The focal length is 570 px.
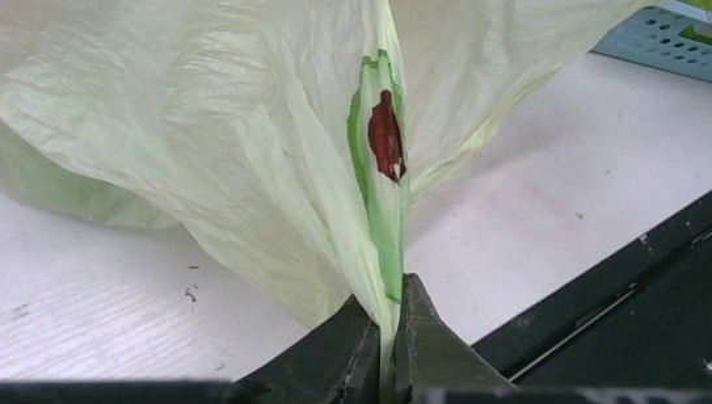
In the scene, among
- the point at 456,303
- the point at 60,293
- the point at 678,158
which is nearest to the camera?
the point at 60,293

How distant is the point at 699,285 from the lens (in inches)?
16.86

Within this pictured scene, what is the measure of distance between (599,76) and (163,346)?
0.396 metres

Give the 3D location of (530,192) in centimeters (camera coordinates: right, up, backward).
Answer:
(13.3, 0.8, -42.0)

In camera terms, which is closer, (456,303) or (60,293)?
(60,293)

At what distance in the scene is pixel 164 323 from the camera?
0.327 metres

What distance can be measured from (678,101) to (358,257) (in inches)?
19.19

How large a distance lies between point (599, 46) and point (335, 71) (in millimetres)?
402

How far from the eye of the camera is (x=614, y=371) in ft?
1.268

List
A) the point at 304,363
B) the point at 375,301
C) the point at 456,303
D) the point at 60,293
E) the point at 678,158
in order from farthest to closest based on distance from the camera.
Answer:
1. the point at 678,158
2. the point at 456,303
3. the point at 60,293
4. the point at 375,301
5. the point at 304,363

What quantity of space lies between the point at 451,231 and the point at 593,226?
12.1 cm

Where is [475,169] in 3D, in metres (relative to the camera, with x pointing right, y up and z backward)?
(0.089, 0.024, -0.414)

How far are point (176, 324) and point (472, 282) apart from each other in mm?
191

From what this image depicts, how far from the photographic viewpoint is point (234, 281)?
1.123 feet

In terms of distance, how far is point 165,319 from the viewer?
32.8cm

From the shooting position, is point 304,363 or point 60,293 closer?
point 304,363

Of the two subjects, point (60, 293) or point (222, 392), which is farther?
point (60, 293)

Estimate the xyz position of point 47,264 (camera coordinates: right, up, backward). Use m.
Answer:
(-0.165, -0.034, -0.323)

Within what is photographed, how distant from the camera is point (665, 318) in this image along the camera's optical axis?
16.16 inches

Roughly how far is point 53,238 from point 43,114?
153mm

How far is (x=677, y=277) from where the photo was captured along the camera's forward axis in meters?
0.426

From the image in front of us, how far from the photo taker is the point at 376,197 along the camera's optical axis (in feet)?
0.374

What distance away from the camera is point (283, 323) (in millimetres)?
342
